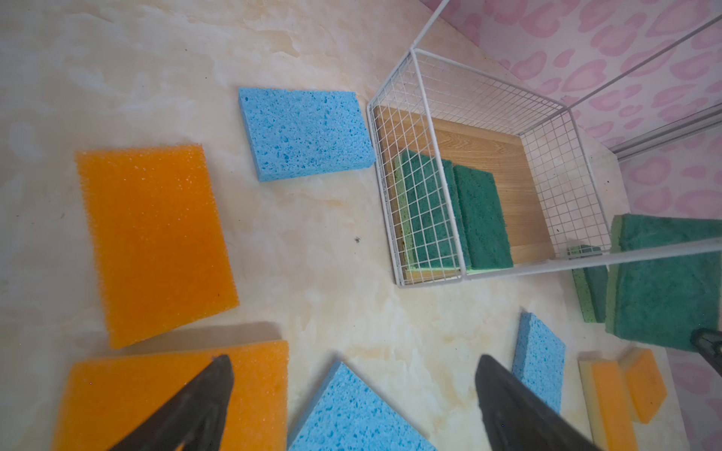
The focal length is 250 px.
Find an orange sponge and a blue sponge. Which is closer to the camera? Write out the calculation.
Orange sponge: at (161, 256), depth ≈ 16.0 cm
Blue sponge: at (307, 132), depth ≈ 23.5 cm
Compare the depths: 16.0 < 23.5
Closer to the camera: orange sponge
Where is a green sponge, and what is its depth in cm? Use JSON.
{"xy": [590, 277], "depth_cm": 40.3}
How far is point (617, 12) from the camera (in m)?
0.427
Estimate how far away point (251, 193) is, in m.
0.214
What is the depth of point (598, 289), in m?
0.404
